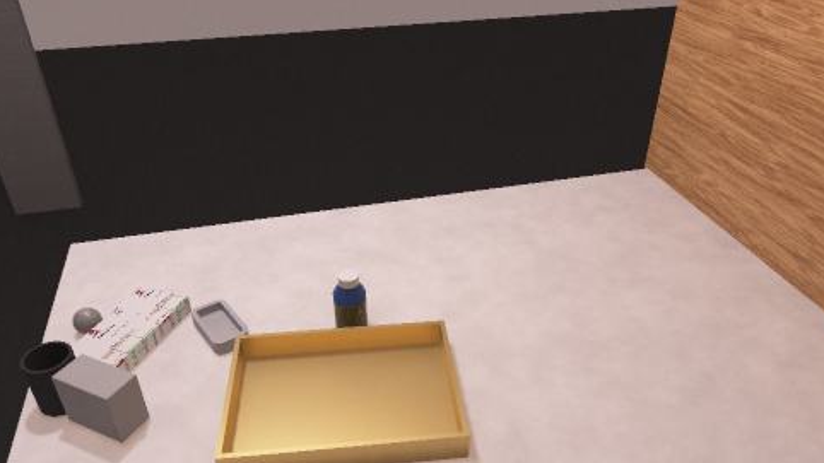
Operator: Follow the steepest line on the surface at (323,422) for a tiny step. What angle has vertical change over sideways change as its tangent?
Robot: ~0 degrees
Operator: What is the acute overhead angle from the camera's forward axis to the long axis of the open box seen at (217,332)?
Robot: ~36 degrees
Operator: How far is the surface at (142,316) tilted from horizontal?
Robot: ~0 degrees
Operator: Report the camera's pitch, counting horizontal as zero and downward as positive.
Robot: ~32 degrees
